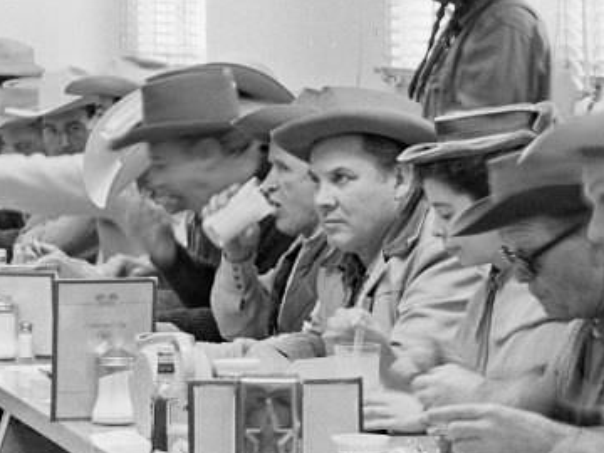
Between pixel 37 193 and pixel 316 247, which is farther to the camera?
pixel 37 193

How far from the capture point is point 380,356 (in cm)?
713

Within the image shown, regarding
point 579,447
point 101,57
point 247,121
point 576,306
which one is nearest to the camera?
point 579,447

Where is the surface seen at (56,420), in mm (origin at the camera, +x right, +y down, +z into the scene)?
(-469, 370, 7504)

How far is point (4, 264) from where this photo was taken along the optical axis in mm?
11690

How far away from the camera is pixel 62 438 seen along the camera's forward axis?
24.1 feet

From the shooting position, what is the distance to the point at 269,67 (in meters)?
17.1

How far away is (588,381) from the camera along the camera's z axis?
6623 millimetres

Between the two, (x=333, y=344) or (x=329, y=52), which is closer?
(x=333, y=344)

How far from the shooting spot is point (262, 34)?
17337mm

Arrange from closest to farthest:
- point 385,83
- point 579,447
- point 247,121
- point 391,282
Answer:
point 579,447 < point 391,282 < point 247,121 < point 385,83

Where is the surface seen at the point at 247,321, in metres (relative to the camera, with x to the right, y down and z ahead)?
(-0.14, 0.24, 9.88)

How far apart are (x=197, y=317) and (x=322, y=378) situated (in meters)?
4.20

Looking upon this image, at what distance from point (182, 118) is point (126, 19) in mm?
12247

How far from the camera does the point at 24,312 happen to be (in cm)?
924

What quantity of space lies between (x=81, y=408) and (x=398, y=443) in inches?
52.9

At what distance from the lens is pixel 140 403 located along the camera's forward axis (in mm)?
7219

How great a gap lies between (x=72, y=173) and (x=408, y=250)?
10.6ft

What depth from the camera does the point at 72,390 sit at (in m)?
7.52

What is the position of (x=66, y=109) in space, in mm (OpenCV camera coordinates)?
(-800, -396, 13368)

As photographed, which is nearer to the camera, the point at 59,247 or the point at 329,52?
the point at 59,247

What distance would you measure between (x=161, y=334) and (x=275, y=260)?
2.85 meters

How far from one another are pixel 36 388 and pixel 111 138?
7.50 feet
